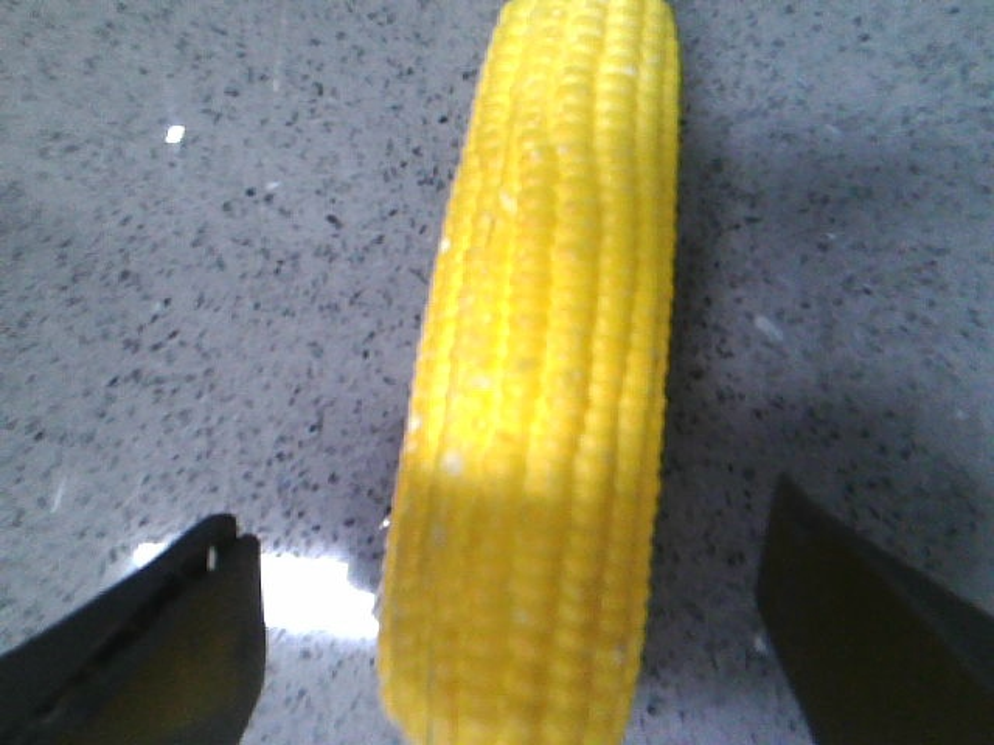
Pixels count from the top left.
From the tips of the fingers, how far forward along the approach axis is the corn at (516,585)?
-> 1.2 centimetres
